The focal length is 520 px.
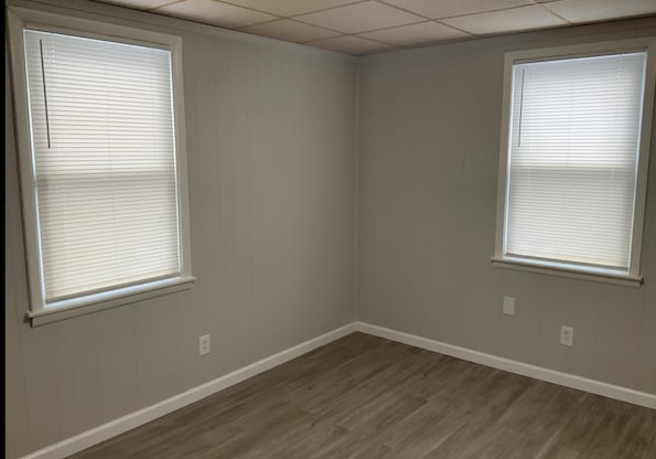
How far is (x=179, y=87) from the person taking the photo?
3.09 meters

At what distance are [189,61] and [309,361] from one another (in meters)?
2.31

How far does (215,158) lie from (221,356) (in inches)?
52.3

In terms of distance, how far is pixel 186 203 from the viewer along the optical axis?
3200mm

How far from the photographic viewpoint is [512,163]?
3636 mm

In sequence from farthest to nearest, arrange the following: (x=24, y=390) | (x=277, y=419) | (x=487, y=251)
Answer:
1. (x=487, y=251)
2. (x=277, y=419)
3. (x=24, y=390)

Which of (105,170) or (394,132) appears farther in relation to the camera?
(394,132)

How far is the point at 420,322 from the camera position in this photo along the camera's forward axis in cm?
426

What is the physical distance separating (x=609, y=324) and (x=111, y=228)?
3099 millimetres

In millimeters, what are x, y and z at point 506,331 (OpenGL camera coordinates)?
(1301, -743, -3797)

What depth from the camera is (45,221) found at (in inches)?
103

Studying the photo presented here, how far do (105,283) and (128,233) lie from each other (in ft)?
0.98

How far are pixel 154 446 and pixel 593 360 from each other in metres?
2.78

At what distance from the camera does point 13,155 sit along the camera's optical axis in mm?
2469

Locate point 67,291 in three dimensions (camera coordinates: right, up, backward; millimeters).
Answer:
(-1364, -327, -2762)

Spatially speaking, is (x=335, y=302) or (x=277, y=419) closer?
(x=277, y=419)

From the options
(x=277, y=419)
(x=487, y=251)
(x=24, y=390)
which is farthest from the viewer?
(x=487, y=251)

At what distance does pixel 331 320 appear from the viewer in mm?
4444

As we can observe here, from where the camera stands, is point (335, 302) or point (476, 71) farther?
point (335, 302)

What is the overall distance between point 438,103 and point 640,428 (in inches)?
98.0

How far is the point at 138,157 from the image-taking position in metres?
2.97

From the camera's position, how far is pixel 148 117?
118 inches

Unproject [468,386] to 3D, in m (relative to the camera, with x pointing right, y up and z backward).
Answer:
(0.96, -1.08, -3.58)
